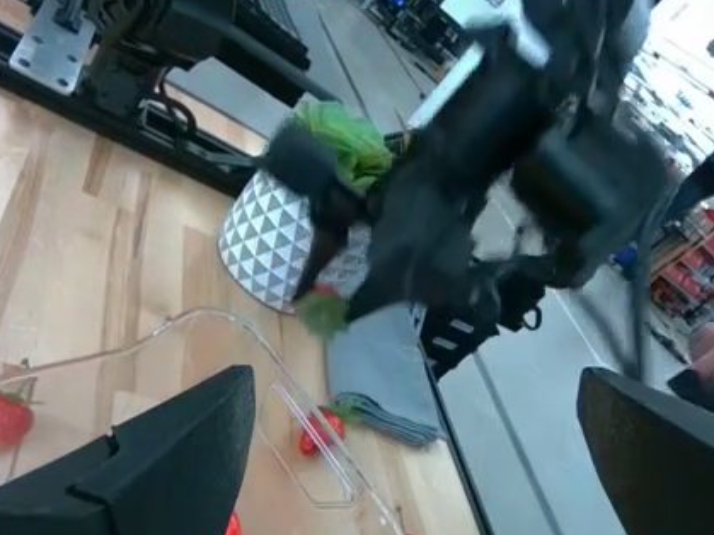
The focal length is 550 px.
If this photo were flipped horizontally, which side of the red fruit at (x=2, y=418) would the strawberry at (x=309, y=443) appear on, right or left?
left
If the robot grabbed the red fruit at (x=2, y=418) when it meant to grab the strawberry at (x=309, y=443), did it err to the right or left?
left
